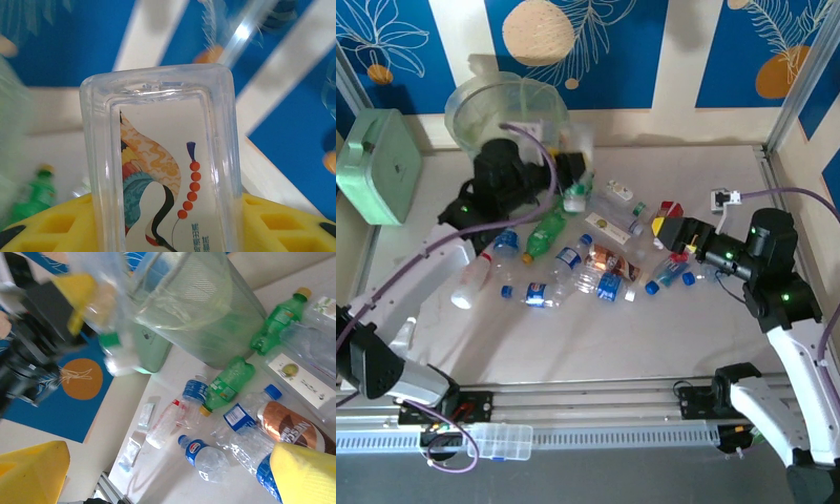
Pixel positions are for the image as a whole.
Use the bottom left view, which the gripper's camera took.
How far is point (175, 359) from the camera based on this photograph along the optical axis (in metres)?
0.80

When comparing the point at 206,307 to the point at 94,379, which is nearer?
the point at 206,307

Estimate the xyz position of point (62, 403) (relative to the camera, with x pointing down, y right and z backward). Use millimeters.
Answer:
(93, -382, -753)

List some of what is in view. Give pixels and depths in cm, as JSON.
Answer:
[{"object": "green bottle", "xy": [225, 383], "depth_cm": 45.8}]

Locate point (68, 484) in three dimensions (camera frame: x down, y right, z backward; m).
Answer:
(0.396, -0.367, -0.757)

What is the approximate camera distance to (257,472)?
1.030ft

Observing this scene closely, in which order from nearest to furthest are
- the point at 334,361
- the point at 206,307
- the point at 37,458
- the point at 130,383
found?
the point at 37,458
the point at 334,361
the point at 206,307
the point at 130,383

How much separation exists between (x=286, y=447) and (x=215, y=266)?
374 mm

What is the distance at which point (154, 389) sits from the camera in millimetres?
811

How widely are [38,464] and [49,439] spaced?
0.77 metres

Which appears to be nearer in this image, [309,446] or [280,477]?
[280,477]

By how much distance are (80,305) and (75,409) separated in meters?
0.64

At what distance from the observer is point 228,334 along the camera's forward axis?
0.46 metres

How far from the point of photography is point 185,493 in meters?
0.47

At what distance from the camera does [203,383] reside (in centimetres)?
56.2

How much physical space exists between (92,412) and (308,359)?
72.8 centimetres

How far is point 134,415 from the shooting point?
842 millimetres

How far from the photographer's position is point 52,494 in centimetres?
8.3
